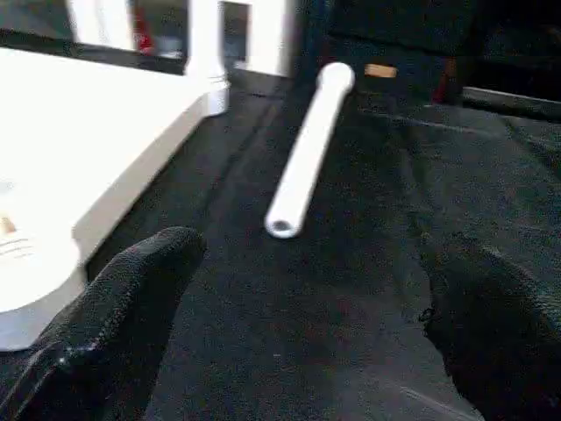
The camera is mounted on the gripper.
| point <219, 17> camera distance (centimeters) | 44.4 |
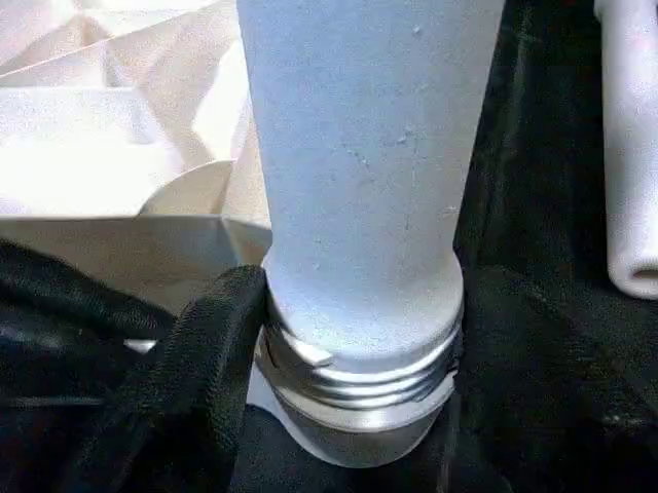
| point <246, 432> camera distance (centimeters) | 15.3 |
